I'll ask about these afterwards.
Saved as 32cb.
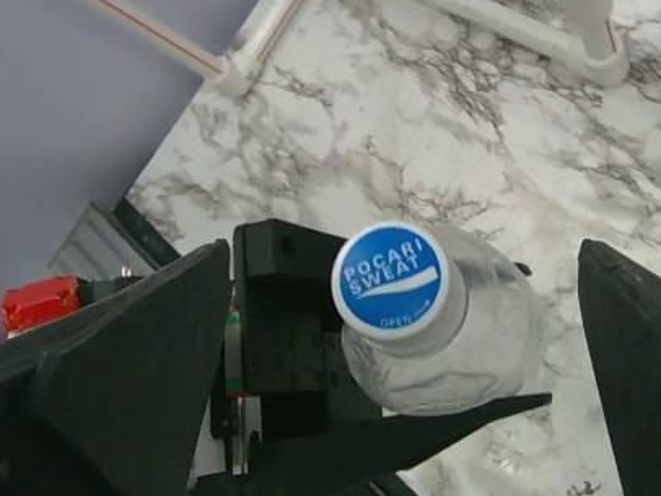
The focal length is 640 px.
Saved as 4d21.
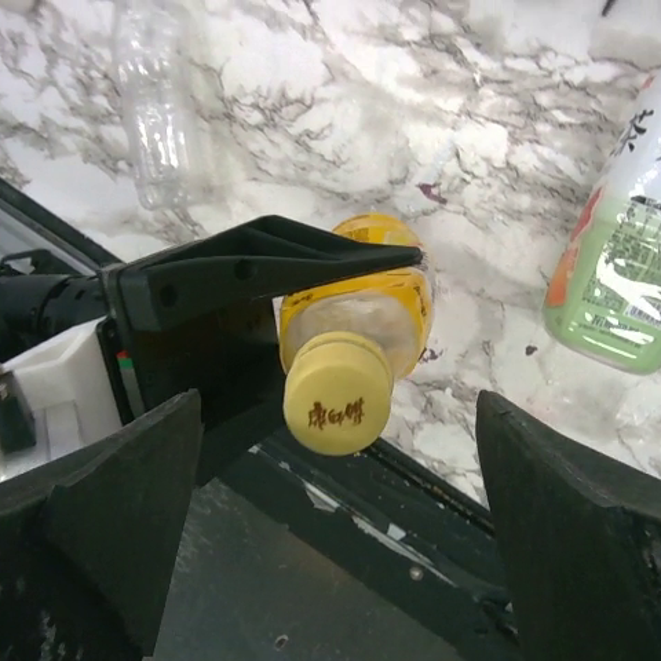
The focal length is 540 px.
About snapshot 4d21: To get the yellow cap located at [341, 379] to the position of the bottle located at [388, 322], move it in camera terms 1.5 centimeters right, 1.6 centimeters up and 4.4 centimeters forward.
